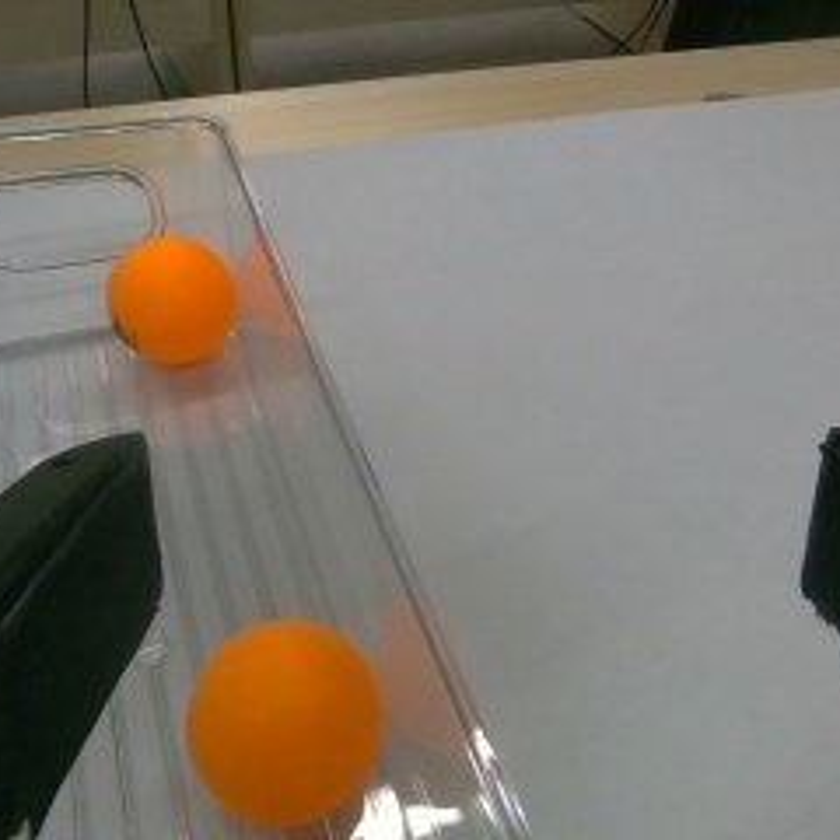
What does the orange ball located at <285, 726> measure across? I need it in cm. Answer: Approximately 3.9 centimetres.
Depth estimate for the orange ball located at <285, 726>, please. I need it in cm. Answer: Estimated at 14.7 centimetres.
